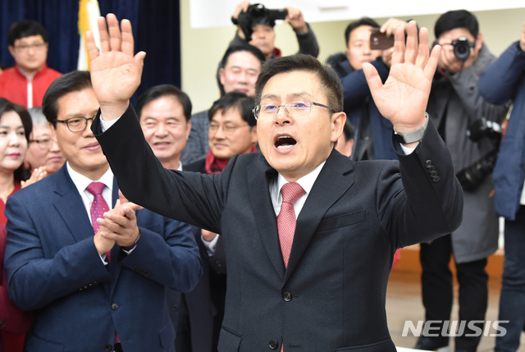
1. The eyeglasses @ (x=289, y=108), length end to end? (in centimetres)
16 centimetres
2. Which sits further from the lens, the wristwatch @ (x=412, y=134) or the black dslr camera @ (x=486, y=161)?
The black dslr camera
